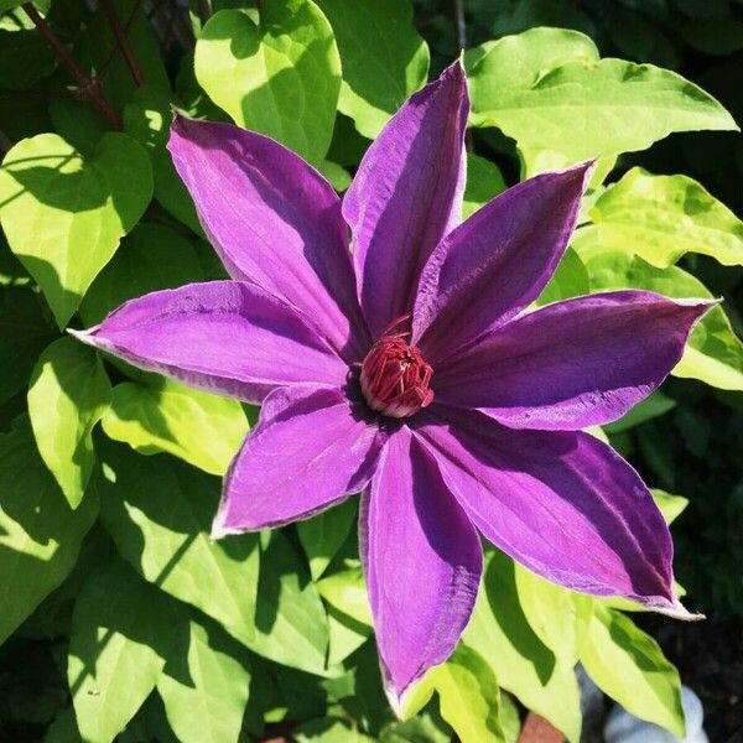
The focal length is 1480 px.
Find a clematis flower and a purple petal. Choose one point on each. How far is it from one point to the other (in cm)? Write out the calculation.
Clematis flower: at (415, 370), depth ≈ 29.4 cm
Purple petal: at (408, 196), depth ≈ 30.1 cm
Gap across the image ≈ 3.6 cm
Depth gap = 30.1 − 29.4 = 0.7 cm
Total distance = √(gap across the image² + depth gap²) = √(3.6² + 0.7²) = 3.7 cm
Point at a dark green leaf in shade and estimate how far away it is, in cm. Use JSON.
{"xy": [178, 536], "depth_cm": 38.7}
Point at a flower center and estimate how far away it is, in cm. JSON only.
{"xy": [396, 375], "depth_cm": 29.3}
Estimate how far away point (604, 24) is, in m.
0.570
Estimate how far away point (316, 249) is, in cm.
30.2
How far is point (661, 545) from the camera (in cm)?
28.7
